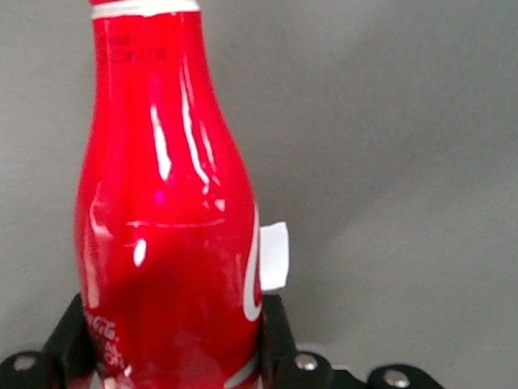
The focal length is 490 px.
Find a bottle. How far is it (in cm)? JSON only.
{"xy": [166, 224], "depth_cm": 10.8}
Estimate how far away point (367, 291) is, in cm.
21.5
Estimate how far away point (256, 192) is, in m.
0.20
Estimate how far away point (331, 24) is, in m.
0.19
